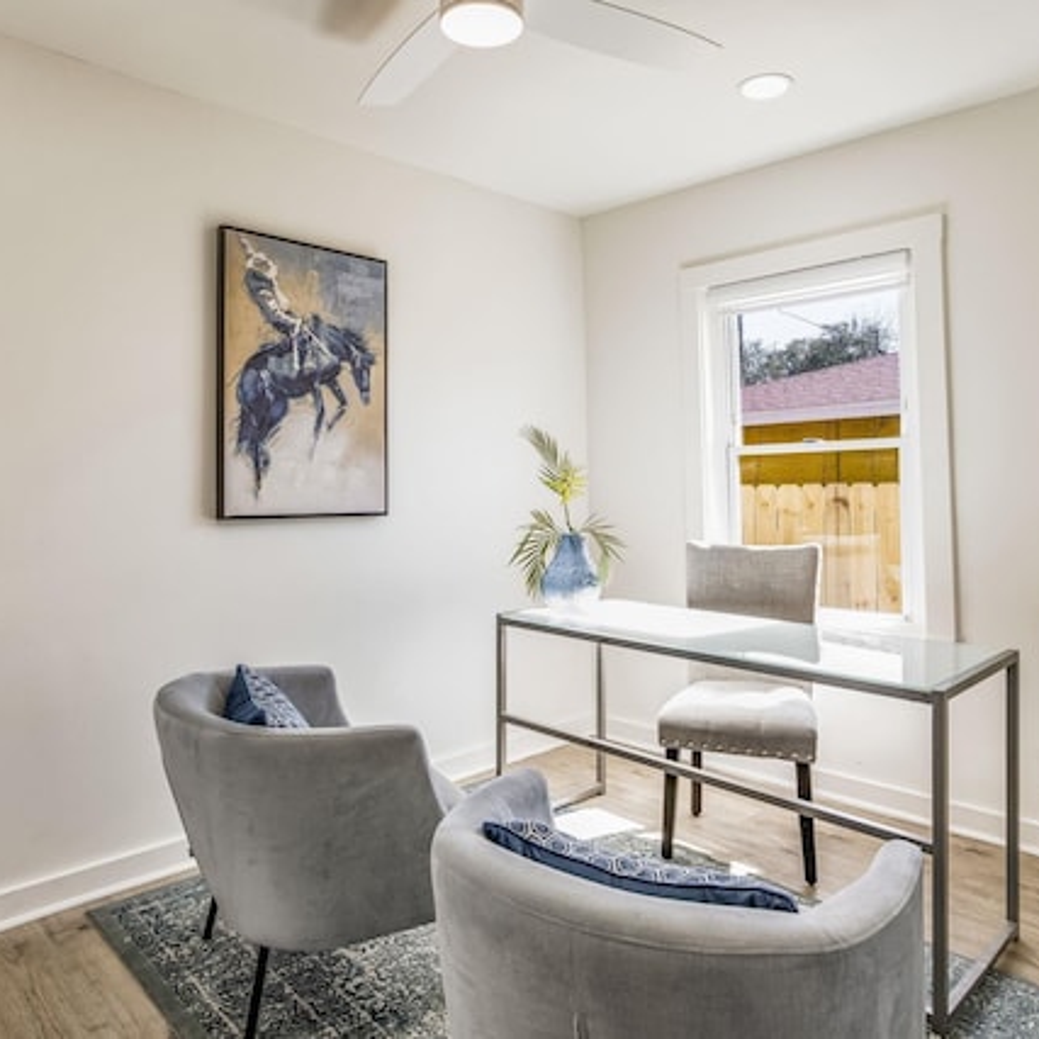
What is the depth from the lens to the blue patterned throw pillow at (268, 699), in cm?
193.5
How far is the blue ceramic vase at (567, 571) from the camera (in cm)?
299.0
